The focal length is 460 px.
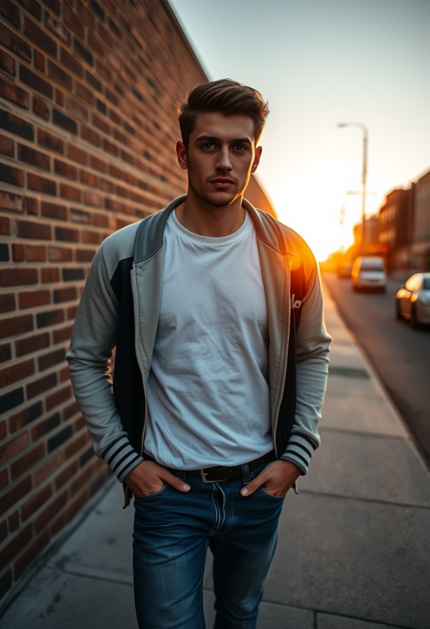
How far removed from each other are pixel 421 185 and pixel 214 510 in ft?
201

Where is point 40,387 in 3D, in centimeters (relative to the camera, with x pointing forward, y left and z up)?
(252, 95, -40)

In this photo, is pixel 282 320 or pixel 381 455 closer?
pixel 282 320

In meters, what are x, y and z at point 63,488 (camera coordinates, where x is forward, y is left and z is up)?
(2.84, 0.93, -1.06)

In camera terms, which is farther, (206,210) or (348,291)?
(348,291)

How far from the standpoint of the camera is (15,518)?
7.63 ft

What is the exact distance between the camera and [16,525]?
234cm

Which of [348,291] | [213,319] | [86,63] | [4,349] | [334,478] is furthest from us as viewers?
[348,291]

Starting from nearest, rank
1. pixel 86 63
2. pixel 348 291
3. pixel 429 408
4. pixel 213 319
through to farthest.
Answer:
pixel 213 319, pixel 86 63, pixel 429 408, pixel 348 291

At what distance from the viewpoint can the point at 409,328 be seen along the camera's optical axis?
12.5m

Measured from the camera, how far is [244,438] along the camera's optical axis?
5.54ft

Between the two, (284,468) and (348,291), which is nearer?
(284,468)

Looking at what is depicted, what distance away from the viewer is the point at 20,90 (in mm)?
2176

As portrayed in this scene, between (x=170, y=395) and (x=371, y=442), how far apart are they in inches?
134

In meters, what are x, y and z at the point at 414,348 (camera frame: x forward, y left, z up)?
(9.80, -4.20, -0.72)

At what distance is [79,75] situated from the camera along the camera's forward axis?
2.75 m

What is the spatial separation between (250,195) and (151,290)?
1070 cm

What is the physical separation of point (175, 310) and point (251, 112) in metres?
0.76

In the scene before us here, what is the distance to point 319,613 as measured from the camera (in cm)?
236

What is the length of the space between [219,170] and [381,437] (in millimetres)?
3797

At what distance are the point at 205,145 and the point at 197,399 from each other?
90 centimetres

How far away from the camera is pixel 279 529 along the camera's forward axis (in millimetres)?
3055

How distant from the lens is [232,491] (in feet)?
5.40
